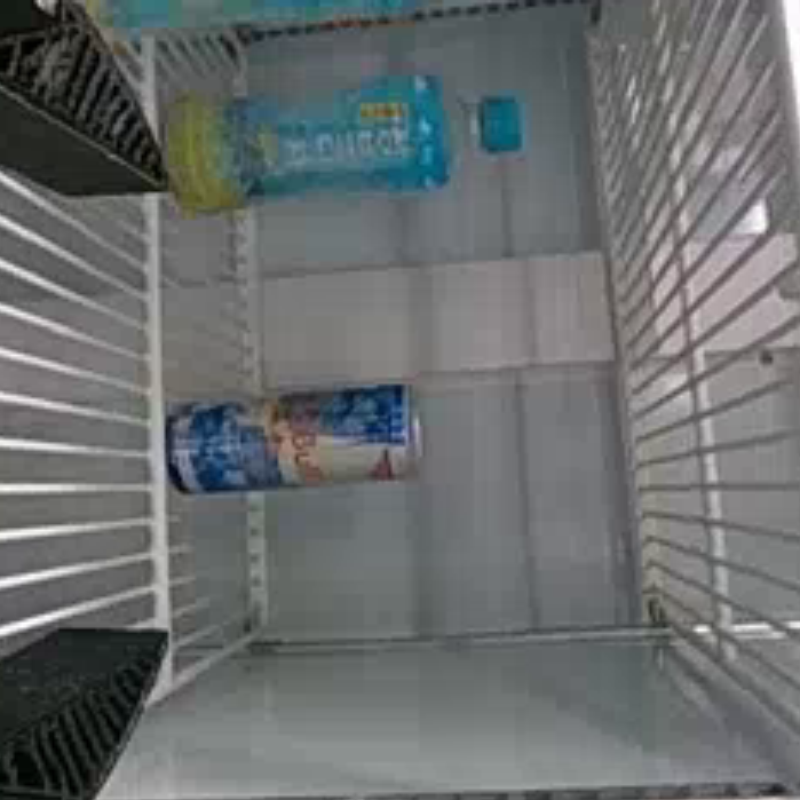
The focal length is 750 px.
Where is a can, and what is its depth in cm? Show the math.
Pixel: (334, 437)
Opposite edges: (170, 450), (416, 430)
Apparent span = √((416 - 170)² + (450 - 430)²) = 247 px
True span ≈ 13.2 cm
Depth = focal length · true span / apparent span = 750 · 13.2 / 247 = 40.1 cm
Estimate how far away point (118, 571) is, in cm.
57.7
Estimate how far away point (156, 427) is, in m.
0.39
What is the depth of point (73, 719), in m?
0.13
